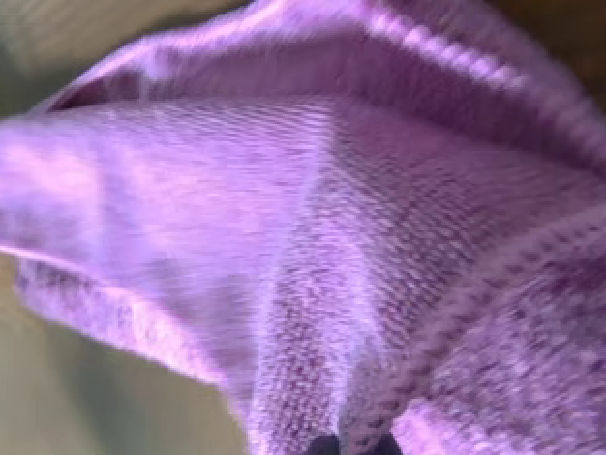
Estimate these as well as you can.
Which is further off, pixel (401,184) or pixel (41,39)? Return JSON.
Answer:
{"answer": "pixel (41,39)"}
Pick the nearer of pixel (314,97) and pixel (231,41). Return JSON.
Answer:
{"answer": "pixel (314,97)"}
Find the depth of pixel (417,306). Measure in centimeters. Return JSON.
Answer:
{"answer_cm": 9.7}
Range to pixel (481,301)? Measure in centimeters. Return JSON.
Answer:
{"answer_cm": 9.1}
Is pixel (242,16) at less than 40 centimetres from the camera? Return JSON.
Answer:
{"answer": true}
